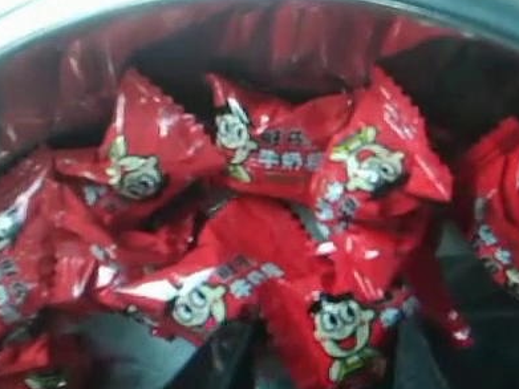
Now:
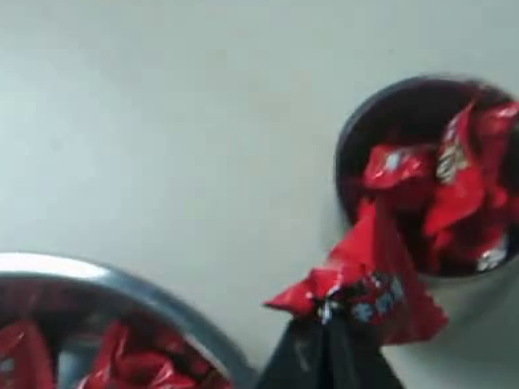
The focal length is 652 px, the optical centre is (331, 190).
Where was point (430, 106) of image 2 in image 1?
out of view
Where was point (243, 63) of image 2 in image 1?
out of view
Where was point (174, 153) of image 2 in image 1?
out of view
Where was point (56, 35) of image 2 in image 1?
out of view
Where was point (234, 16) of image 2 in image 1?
out of view
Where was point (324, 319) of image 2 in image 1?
on the gripper
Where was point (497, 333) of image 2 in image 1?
out of view
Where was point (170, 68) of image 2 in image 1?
out of view
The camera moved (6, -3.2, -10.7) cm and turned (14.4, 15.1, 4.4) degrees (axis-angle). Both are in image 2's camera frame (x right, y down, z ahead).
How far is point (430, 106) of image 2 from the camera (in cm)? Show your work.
In image 1: out of view, so can't triangulate
Estimated depth: about 20.6 cm
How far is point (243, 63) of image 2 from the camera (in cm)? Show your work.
In image 1: out of view, so can't triangulate
Estimated depth: about 29.7 cm
